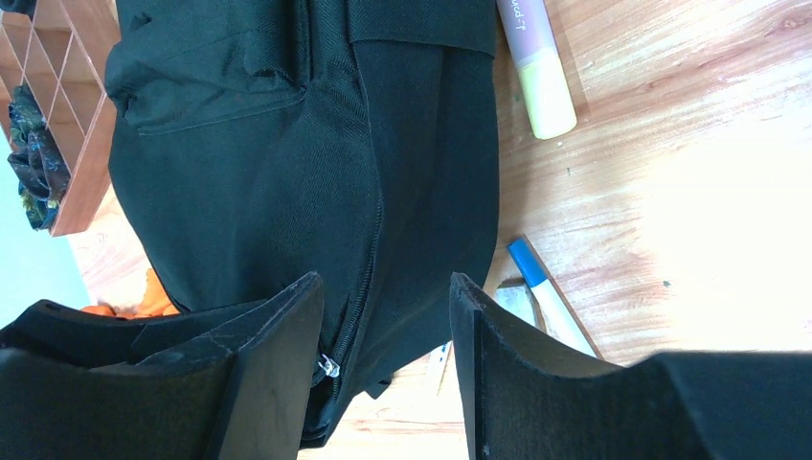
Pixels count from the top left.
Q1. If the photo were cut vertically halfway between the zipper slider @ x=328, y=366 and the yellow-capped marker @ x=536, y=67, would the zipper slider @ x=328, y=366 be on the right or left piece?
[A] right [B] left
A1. B

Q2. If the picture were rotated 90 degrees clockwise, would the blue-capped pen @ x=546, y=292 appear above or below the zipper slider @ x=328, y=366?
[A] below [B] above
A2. A

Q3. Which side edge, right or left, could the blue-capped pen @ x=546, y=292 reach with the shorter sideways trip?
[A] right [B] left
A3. A

